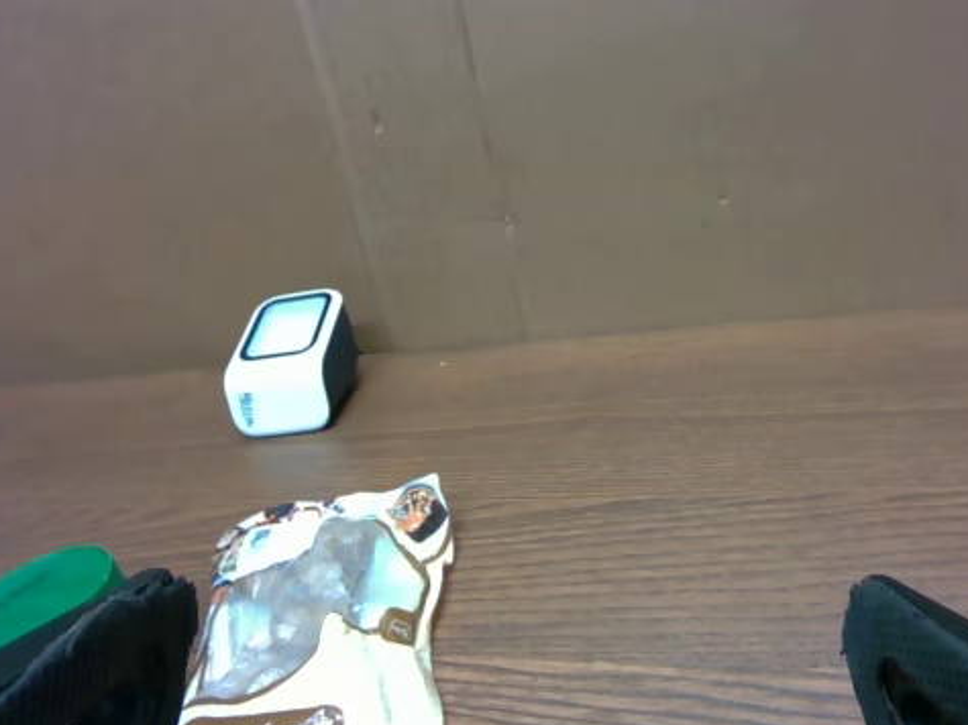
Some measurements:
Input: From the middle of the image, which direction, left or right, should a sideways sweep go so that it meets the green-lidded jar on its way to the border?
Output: left
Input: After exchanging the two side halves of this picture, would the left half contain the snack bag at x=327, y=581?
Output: no
